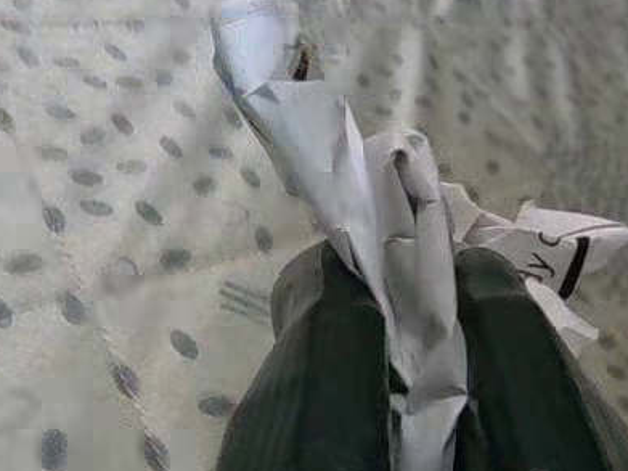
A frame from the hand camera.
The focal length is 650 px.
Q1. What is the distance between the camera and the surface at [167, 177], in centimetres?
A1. approximately 19.7 centimetres

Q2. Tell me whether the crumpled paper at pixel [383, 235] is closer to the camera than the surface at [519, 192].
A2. yes

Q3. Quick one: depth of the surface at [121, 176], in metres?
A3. approximately 0.191 metres

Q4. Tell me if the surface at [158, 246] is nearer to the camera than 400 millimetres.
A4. yes

